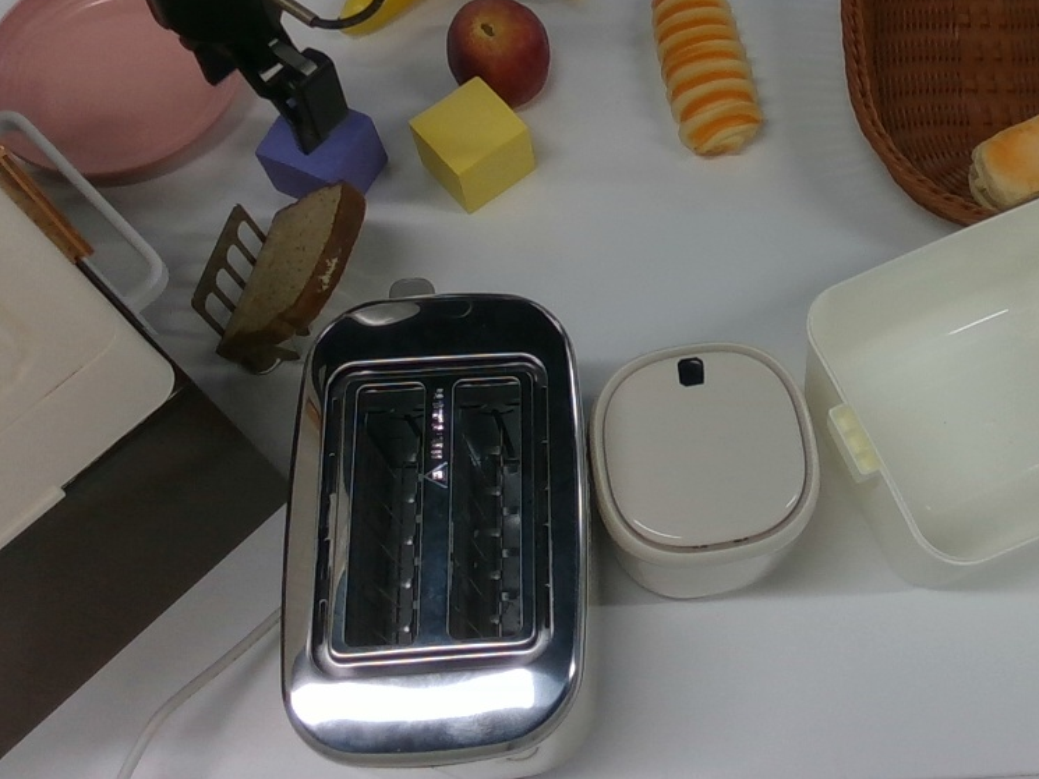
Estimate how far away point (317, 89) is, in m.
0.739
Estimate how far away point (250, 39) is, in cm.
71.3
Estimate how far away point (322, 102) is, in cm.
75.1
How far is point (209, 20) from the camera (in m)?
0.689
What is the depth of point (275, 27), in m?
0.722
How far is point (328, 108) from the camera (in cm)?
77.3
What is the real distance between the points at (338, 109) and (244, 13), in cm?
9.3
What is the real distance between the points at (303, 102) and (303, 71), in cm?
2.0
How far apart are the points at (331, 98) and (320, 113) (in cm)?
2.0
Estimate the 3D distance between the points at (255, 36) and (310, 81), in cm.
3.8
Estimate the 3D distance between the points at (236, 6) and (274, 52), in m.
0.051
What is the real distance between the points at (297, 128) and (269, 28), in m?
0.088
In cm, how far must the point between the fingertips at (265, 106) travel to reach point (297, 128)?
5.6
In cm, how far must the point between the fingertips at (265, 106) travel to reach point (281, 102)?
7.5
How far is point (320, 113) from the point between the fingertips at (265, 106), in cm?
8.3
